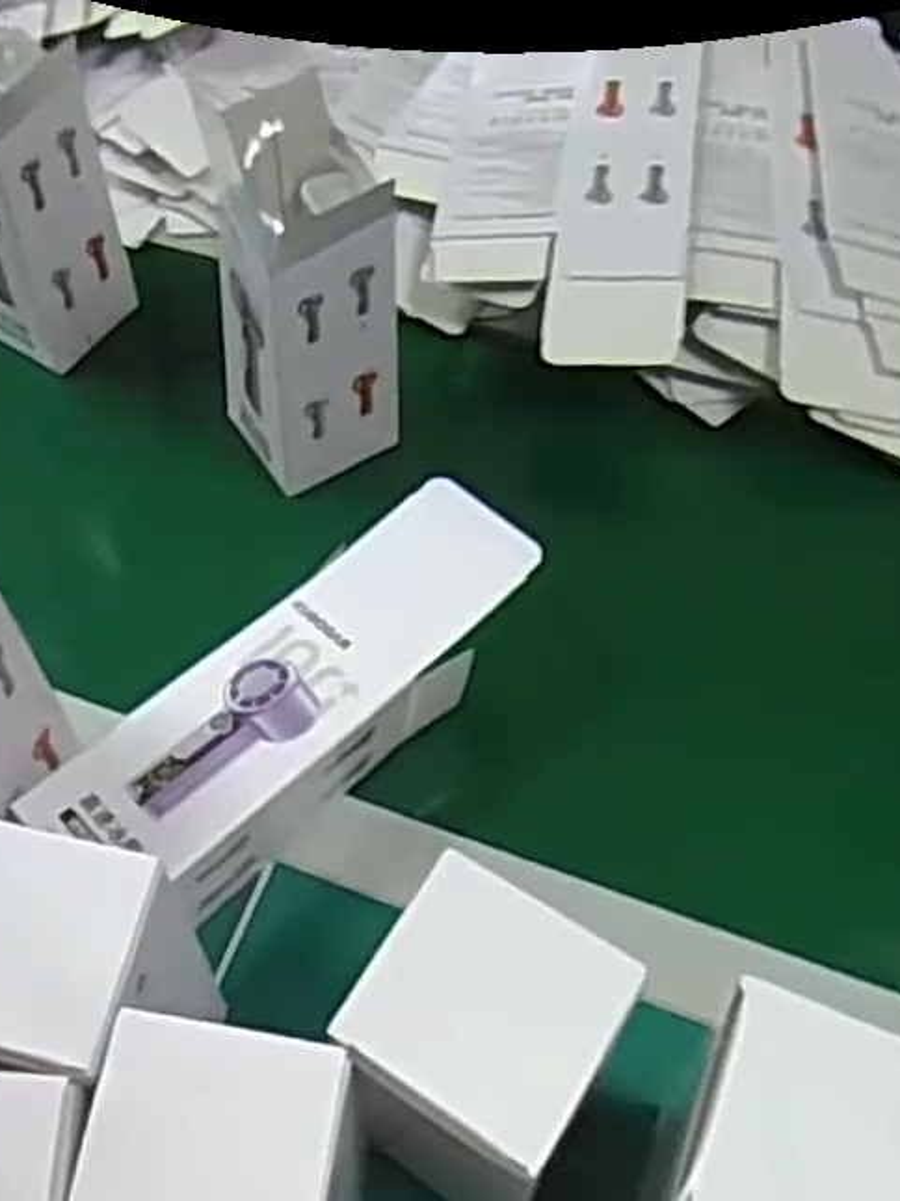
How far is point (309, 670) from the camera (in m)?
0.555
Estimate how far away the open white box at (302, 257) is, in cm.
65.7
